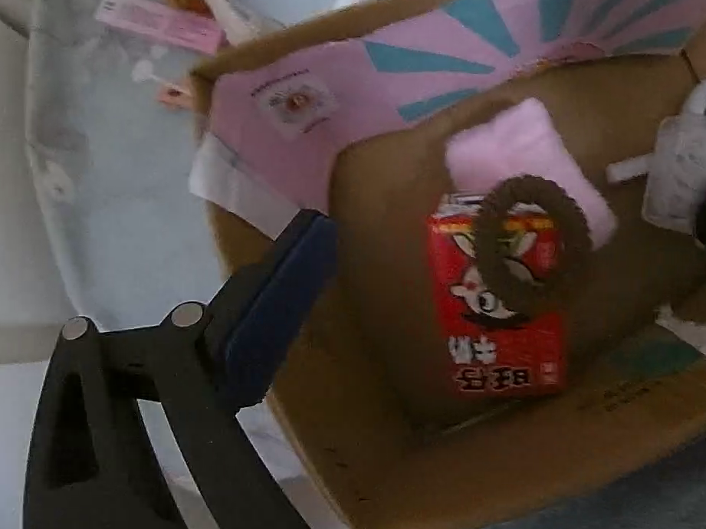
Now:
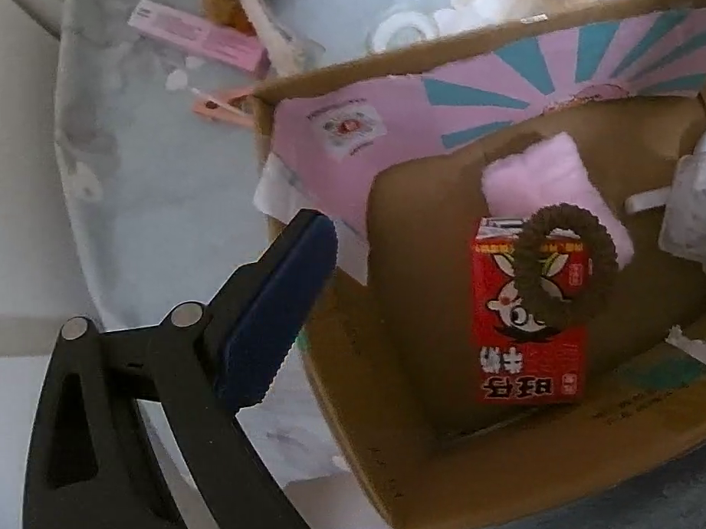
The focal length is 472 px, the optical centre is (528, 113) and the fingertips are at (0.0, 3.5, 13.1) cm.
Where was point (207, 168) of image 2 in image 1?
[173, 158]
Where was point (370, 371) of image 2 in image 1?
[331, 364]
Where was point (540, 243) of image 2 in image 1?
[501, 220]
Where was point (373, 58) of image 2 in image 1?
[310, 23]
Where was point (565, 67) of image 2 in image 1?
[527, 24]
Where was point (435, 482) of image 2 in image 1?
[405, 484]
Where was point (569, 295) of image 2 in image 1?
[540, 277]
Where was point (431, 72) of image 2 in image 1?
[373, 35]
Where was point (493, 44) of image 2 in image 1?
[439, 0]
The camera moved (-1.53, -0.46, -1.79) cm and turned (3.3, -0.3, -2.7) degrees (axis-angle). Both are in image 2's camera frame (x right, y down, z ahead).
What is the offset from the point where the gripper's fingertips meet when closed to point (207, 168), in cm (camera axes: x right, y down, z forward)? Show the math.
Same point in image 1: (173, 158)
Lens distortion: too large to triangulate
Depth by eye ~ 24.0 cm
Right of the camera ~ -19.8 cm
Down from the camera ~ 3.4 cm
Offset = (right, down, depth) - fingertips = (-19.8, 3.4, 24.0) - (0.0, 3.5, 13.1) = (-19.8, -0.1, 10.9) cm
Would closing now pinch that exact spot? no
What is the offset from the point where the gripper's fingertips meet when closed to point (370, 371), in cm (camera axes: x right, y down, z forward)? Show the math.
Same point in image 1: (331, 364)
Lens distortion: too large to triangulate
Depth by eye ~ 17.9 cm
Right of the camera ~ -7.1 cm
Down from the camera ~ 11.5 cm
Offset = (right, down, depth) - fingertips = (-7.1, 11.5, 17.9) - (0.0, 3.5, 13.1) = (-7.1, 8.0, 4.8) cm
Would closing now pinch that exact spot? no
